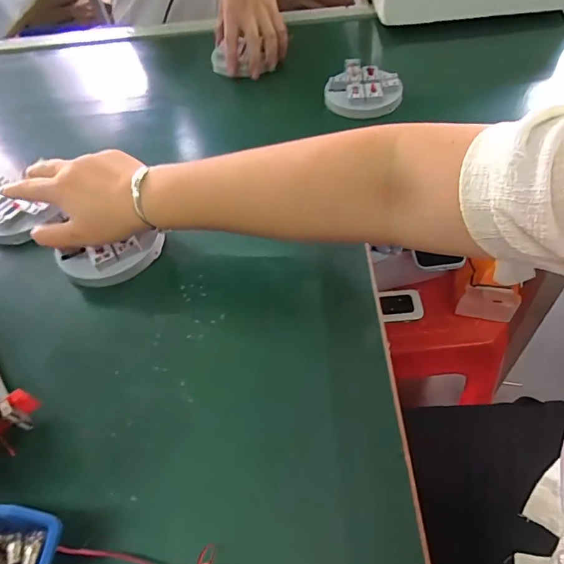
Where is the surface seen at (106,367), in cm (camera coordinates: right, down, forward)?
(-14.8, 7.4, 38.0)

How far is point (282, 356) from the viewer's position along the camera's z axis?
367 millimetres

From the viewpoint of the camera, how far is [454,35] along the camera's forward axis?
27.32 inches

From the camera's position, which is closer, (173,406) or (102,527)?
(102,527)

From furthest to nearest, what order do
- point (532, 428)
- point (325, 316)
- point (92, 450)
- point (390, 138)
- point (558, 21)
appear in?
point (558, 21)
point (532, 428)
point (325, 316)
point (92, 450)
point (390, 138)

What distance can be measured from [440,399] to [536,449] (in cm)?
64.6

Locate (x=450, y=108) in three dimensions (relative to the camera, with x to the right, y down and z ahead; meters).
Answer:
(0.348, -0.354, 0.869)

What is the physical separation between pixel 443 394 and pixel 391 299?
0.457m

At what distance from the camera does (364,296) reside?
15.48 inches

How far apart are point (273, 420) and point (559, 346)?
0.958 metres

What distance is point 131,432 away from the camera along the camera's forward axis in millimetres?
338

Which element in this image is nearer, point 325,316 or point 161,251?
point 325,316

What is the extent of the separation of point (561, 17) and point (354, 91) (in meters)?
0.428

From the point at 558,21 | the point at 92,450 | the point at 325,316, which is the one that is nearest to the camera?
the point at 92,450

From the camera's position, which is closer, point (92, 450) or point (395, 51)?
point (92, 450)

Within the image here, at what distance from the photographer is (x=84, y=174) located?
0.408 meters

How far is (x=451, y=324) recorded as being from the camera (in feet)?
2.241

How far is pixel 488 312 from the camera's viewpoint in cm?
66.7

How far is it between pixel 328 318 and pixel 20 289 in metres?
0.314

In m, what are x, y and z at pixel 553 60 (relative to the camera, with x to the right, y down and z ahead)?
(0.491, -0.399, 0.752)

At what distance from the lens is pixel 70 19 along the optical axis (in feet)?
7.591

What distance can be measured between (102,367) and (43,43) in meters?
0.729

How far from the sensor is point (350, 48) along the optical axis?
2.714ft
